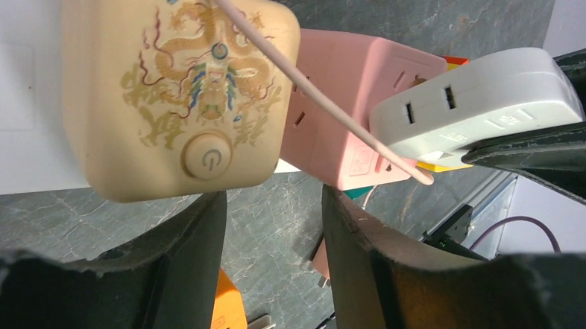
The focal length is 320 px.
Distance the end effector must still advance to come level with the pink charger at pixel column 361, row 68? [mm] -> 15 mm
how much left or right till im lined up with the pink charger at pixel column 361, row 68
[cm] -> Right by 3.2 cm
